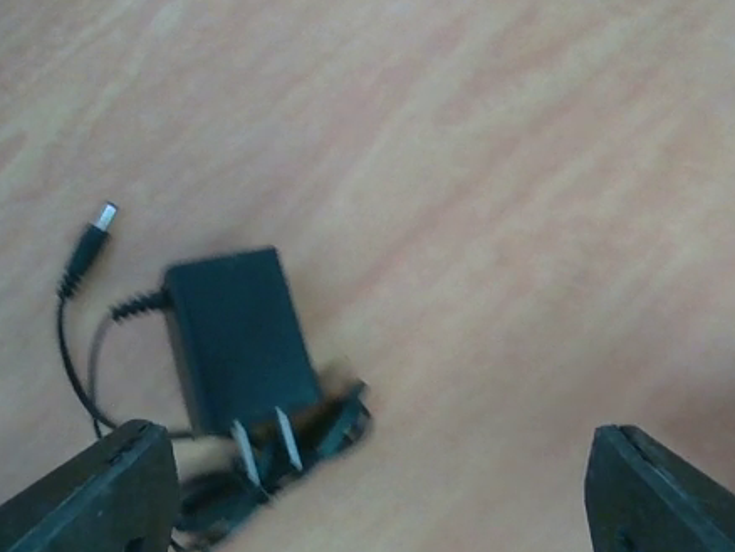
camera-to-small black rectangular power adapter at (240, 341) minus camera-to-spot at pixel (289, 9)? About -4.4 centimetres
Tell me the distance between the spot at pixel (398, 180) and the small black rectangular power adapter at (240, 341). About 7.6 centimetres
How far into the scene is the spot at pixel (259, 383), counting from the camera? About 18.6 centimetres
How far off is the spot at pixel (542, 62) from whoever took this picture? About 22.0 centimetres
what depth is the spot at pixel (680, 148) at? About 21.2 centimetres
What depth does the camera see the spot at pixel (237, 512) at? About 20.5 centimetres
